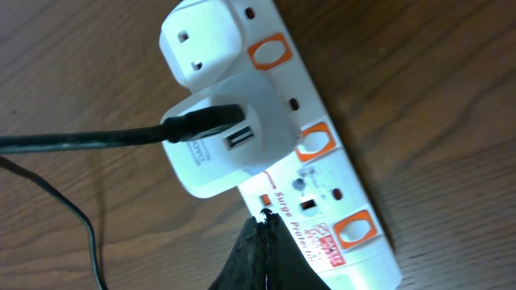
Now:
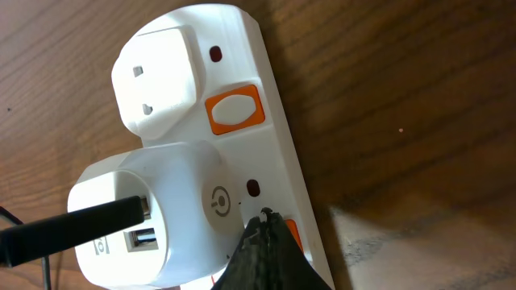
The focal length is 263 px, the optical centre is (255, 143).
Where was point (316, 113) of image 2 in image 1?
[323, 50]
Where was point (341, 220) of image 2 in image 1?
[352, 123]
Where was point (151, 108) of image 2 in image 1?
[199, 64]
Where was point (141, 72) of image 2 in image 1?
[186, 37]
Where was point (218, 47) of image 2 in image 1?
[250, 8]
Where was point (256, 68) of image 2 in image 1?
[281, 20]
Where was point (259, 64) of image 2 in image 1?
[282, 18]
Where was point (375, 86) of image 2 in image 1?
[361, 23]
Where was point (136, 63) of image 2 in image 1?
[180, 31]
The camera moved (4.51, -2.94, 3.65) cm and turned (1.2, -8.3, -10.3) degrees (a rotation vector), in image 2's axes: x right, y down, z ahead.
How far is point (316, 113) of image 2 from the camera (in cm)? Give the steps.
Match in image 1: (323, 50)
Lens distortion: small
With the camera's turn undone = (323, 50) rotated by (-1.2, 8.3, 10.3) degrees = (381, 69)
Shift in x = 381 - 316 = 65 px
Pixels from centre = 381 - 255 = 126 px
Depth = (focal length * move right - pixels from centre * move ahead) / shift = (263 * 4.51 - 126 * 3.65) / 65 = (1186.13 - 459.9) / 65 = 726.23 / 65 = 11.2 cm
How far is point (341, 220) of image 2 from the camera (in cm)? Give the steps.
Match in image 1: (352, 123)
Lens distortion: small
With the camera's turn undone = (352, 123) rotated by (-1.2, 8.3, 10.3) degrees = (399, 150)
Shift in y = 150 - 220 = -70 px
Pixels from centre = 150 - 143 = 7 px
Depth = (focal length * move down - pixels from centre * move ahead) / shift = (263 * (-2.94) - 7 * 3.65) / (-70) = (-773.22 - 25.55) / (-70) = -798.77 / (-70) = 11.4 cm
